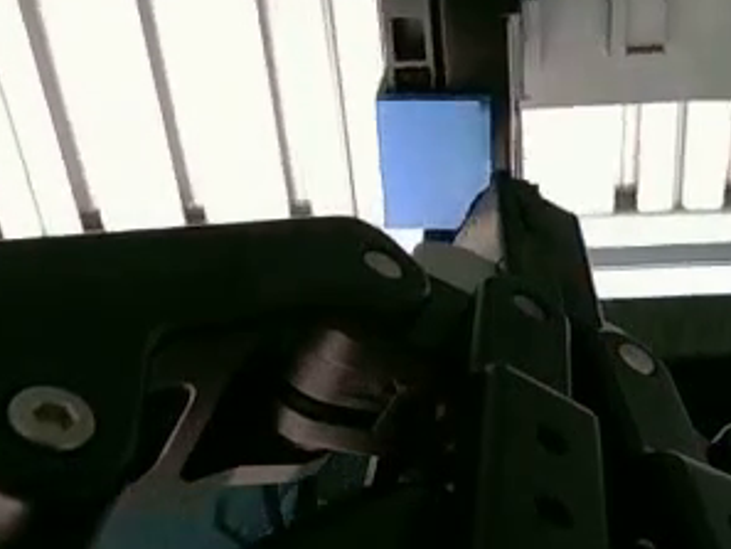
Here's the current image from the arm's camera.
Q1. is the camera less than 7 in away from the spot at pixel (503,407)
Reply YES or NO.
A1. YES

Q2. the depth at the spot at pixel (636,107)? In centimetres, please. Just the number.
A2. 33.0

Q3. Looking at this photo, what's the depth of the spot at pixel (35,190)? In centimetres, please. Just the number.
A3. 37.1

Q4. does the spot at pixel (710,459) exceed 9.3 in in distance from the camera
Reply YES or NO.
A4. NO

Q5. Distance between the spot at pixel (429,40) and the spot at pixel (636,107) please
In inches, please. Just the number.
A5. 7.1

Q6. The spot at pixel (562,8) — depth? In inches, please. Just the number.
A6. 12.1

